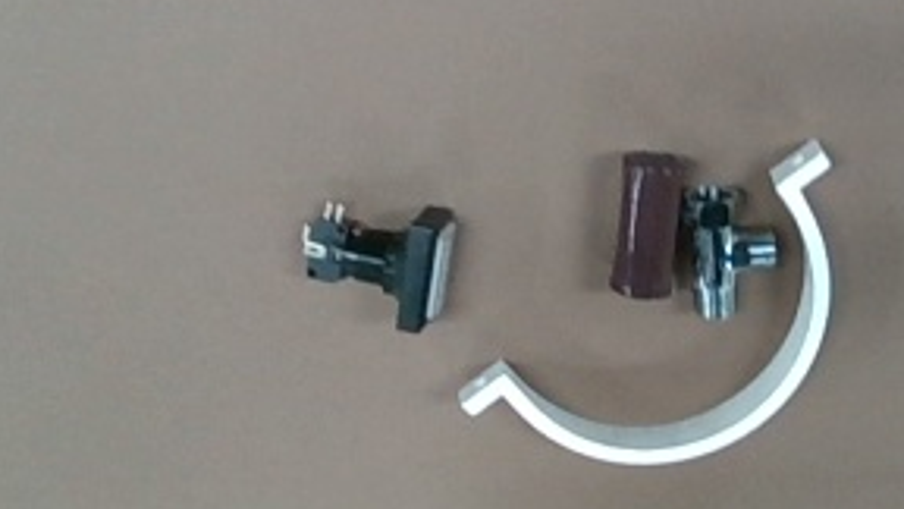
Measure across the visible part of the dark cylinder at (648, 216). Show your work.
Actual size ≈ 6.5 cm
Endpoints: (640, 298), (656, 151)
Apparent size = sqrt((656 - 640)^2 + (298 - 151)^2) = 148 px
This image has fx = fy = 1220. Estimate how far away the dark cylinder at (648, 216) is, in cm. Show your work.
Depth = focal length * actual size / apparent size = 1220 * 6.5 / 148 = 53.6 cm
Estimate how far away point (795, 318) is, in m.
0.56
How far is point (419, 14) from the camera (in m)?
0.53
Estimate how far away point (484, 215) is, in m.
0.55
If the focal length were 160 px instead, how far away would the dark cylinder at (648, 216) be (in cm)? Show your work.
Depth = focal length * actual size / apparent size = 160 * 6.5 / 148 = 7.0 cm
